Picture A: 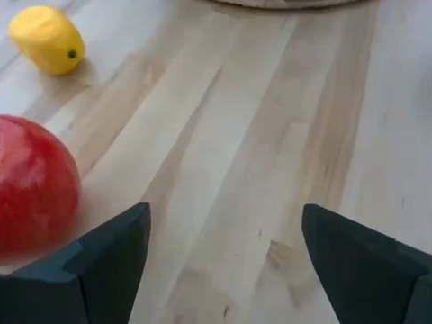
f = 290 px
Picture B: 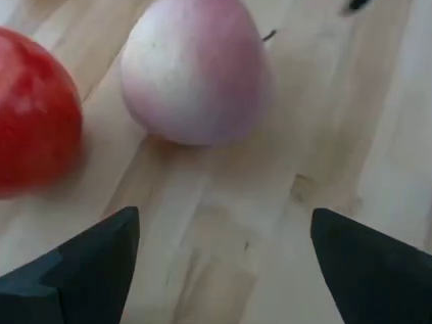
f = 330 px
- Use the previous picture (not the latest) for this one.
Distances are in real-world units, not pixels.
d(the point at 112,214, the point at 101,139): 0.057 m
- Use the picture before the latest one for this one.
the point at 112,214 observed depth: 0.171 m
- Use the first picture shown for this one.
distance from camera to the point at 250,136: 0.216 m
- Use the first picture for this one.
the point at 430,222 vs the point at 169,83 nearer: The point at 430,222
